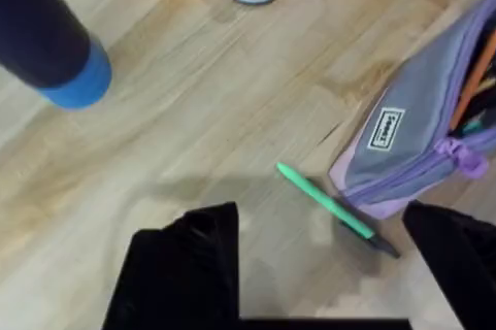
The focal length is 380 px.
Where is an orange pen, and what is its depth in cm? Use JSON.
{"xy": [490, 50], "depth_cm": 34.5}
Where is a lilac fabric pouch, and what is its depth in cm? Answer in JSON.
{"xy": [402, 155], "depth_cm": 30.1}
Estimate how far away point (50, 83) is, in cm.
32.2
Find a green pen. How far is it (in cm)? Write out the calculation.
Position in the image: (302, 183)
Endpoints: (277, 163), (396, 257)
Span in the image = √((396 − 277)² + (257 − 163)²) = 152 px
Real span ≈ 14.5 cm
Depth = focal length × real span ÷ span in the image = 380 × 14.5 ÷ 152 = 36.2 cm
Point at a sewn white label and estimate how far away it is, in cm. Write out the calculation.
Position in the image: (391, 114)
Endpoints: (378, 149), (394, 108)
Span in the image = √((394 − 378)² + (149 − 108)²) = 44 px
Real span ≈ 3.9 cm
Depth = focal length × real span ÷ span in the image = 380 × 3.9 ÷ 44 = 33.7 cm
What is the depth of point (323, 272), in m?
0.363
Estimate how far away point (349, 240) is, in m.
0.367
